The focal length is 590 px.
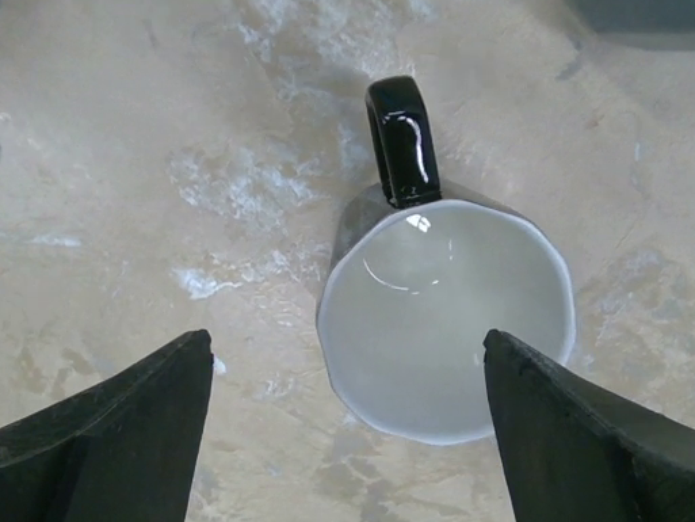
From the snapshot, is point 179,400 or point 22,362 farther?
point 22,362

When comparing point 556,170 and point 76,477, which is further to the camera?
point 556,170

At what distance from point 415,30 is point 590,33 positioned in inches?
3.17

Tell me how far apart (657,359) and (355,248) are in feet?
0.743

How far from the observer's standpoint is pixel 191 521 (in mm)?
336

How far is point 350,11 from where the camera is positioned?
26.2cm

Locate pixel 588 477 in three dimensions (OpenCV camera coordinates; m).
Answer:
(0.035, 0.031, 0.084)

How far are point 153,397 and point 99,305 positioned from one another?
21.2 centimetres

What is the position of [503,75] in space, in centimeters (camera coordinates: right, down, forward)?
(7.2, -8.6, 27.3)

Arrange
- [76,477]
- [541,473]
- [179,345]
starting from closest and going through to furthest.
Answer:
[76,477], [541,473], [179,345]

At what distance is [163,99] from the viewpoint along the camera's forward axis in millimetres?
270

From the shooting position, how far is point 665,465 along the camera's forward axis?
2.58 inches

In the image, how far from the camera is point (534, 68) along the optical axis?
0.272 metres

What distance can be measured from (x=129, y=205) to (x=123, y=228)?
12mm

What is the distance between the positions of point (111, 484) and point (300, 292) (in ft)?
0.702

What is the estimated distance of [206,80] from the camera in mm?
268

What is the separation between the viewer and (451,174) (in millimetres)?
285

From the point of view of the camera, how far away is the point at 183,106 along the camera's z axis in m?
0.271

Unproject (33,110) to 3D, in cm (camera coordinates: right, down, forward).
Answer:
(-14.3, -6.8, 26.8)

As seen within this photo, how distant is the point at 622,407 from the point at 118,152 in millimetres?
248

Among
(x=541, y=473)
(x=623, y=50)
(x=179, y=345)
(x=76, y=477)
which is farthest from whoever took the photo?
(x=623, y=50)

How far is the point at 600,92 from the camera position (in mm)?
277

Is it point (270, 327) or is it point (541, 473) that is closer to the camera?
point (541, 473)
